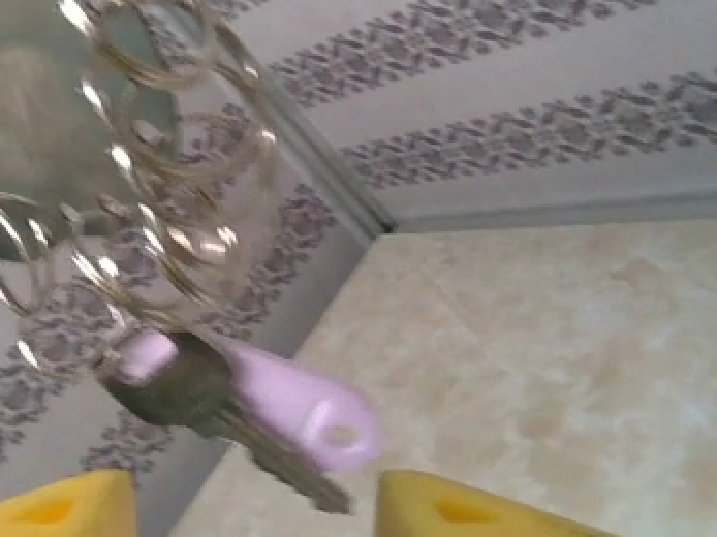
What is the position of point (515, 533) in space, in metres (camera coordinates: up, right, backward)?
(-0.024, 0.014, -0.078)

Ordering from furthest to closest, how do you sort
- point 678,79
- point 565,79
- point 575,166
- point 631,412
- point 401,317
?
1. point 401,317
2. point 575,166
3. point 565,79
4. point 678,79
5. point 631,412

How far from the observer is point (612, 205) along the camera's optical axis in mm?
763

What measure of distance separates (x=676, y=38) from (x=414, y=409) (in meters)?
0.362

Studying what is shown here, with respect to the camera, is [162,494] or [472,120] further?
[162,494]

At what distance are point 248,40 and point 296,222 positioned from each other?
8.86 inches

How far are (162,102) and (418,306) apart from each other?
73.9 centimetres

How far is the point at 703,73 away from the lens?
2.023 ft

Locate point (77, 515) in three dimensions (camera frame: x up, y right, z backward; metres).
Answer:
(-0.024, -0.027, -0.077)

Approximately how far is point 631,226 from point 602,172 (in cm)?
6.6

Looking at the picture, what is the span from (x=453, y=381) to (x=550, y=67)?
0.906 ft

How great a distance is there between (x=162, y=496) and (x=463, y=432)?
368 millimetres

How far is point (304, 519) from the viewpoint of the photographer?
714 mm

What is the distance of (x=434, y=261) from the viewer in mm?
873

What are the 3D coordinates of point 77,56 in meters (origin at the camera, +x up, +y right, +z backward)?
(0.027, -0.036, -0.099)

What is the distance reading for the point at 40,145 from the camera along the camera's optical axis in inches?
4.48

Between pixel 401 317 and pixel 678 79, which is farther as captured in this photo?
pixel 401 317

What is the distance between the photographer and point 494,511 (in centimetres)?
8.3

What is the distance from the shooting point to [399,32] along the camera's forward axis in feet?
2.462

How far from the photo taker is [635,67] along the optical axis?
0.643 metres

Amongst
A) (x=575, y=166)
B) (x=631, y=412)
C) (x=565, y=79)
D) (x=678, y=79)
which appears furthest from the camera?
(x=575, y=166)

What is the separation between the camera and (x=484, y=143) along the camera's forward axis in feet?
2.673

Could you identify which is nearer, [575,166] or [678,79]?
[678,79]
